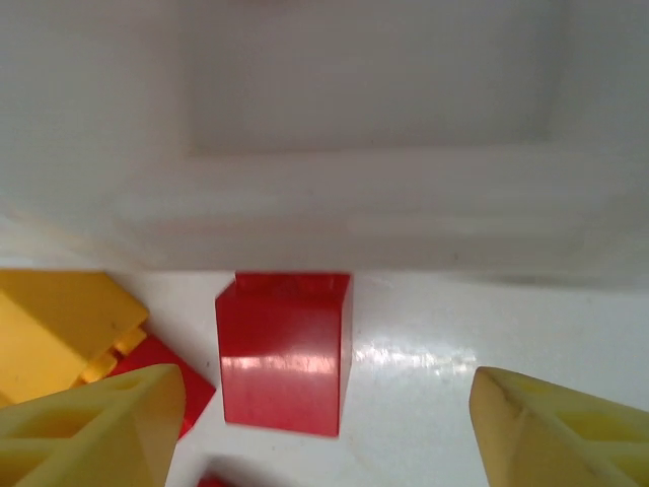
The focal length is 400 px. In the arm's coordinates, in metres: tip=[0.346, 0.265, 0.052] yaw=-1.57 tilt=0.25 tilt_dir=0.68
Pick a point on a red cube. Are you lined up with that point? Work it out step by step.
Red cube: pixel (283, 350)
Where the gripper would land: (331, 374)
Offset right in the image ≈ -0.012 m
Offset up in the image ≈ 0.006 m
Image right, in the arm's axes = (cos(yaw), sin(yaw)) = (cos(-1.57), sin(-1.57)) = (0.001, -1.000)
Image up, in the arm's axes = (-sin(yaw), cos(yaw)) = (1.000, 0.001)
Move = offset right × image right + offset up × image up = -0.012 × (0.001, -1.000) + 0.006 × (1.000, 0.001) = (0.006, 0.012) m
Goal = tip + move = (0.346, 0.265) + (0.006, 0.012) = (0.352, 0.277) m
Distance to move = √(0.006² + 0.012²) = 0.013 m
Lined up (within 0.02 m)? 0.013 < 0.02, so yes
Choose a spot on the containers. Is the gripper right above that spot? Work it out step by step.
Containers: pixel (365, 219)
Where the gripper would land: (331, 374)
Offset right in the image ≈ 0.008 m
Offset up in the image ≈ 0.043 m
Image right, in the arm's axes = (cos(yaw), sin(yaw)) = (cos(-1.57), sin(-1.57)) = (0.001, -1.000)
Image up, in the arm's axes = (-sin(yaw), cos(yaw)) = (1.000, 0.001)
Move = offset right × image right + offset up × image up = 0.008 × (0.001, -1.000) + 0.043 × (1.000, 0.001) = (0.043, -0.008) m
Goal = tip + move = (0.346, 0.265) + (0.043, -0.008) = (0.389, 0.257) m
Distance to move = √(0.043² + (-0.008)²) = 0.044 m
Lined up (within 0.02 m)? 0.044 ≥ 0.02, so no
